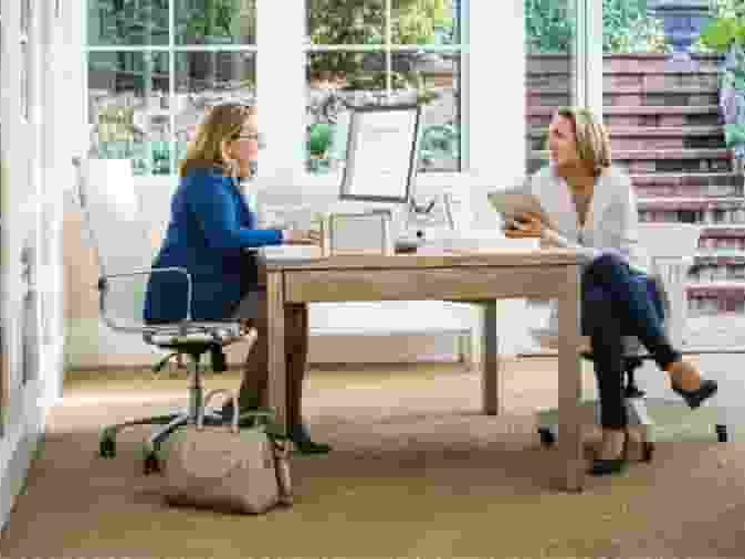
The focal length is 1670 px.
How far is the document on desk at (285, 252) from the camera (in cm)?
470.7
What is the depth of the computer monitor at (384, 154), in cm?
513.7
